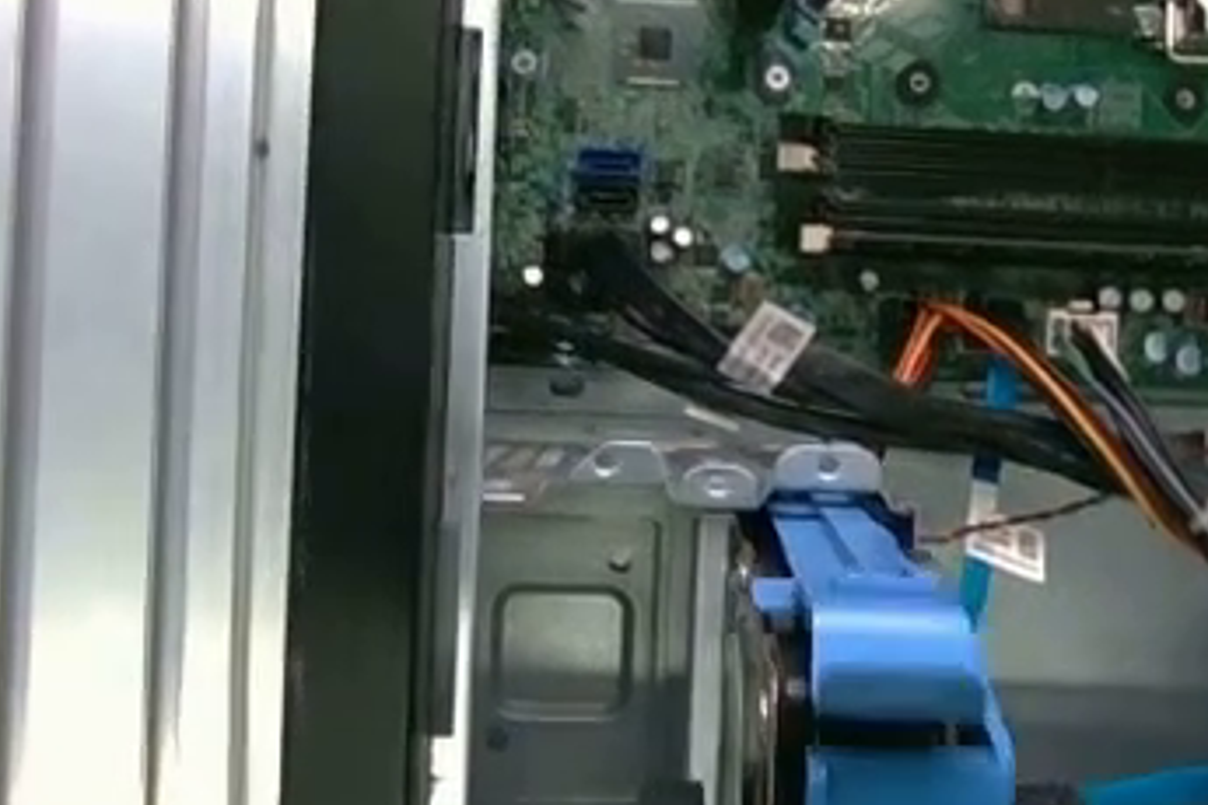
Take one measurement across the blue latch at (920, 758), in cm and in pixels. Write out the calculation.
True size ≈ 1.8 cm
Opposite edges: (806, 770), (1008, 750)
Size in pixels = sqrt((1008 - 806)^2 + (770 - 750)^2) = 203 px
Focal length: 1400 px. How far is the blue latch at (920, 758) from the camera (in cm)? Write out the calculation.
Depth = focal length * true size / size in pixels = 1400 * 1.8 / 203 = 12.4 cm
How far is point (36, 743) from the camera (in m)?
0.37
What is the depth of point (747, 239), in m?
0.37
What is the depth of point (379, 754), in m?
0.20
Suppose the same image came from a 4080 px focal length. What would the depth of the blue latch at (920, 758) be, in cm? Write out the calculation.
Depth = focal length * true size / size in pixels = 4080 * 1.8 / 203 = 36.2 cm
